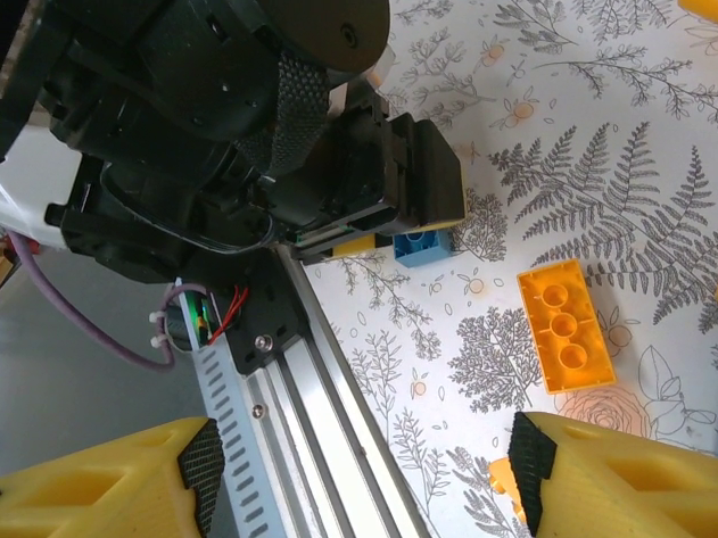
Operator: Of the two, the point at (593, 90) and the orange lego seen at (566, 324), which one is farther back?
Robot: point at (593, 90)
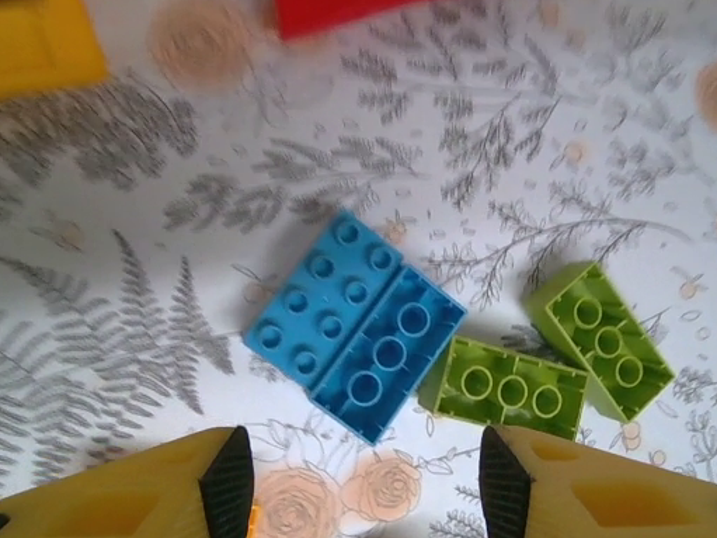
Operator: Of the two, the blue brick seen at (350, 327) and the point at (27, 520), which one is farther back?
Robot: blue brick seen at (350, 327)
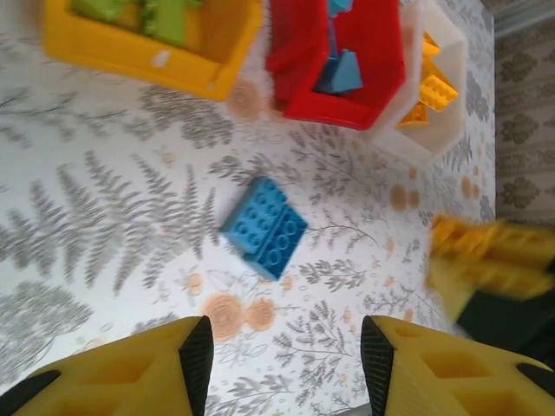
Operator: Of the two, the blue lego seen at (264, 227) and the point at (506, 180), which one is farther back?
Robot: point at (506, 180)
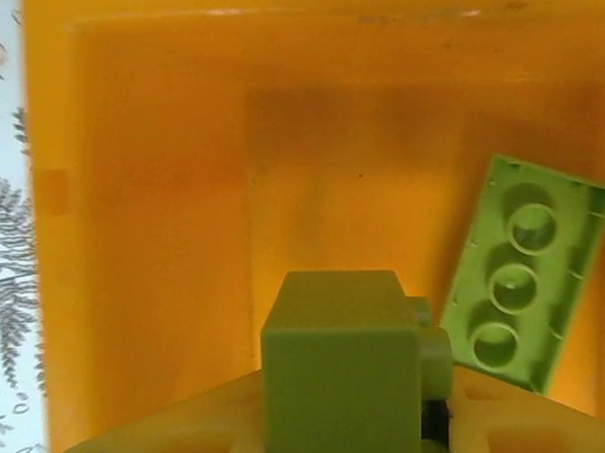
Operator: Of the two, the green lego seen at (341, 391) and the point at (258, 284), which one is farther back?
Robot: point at (258, 284)
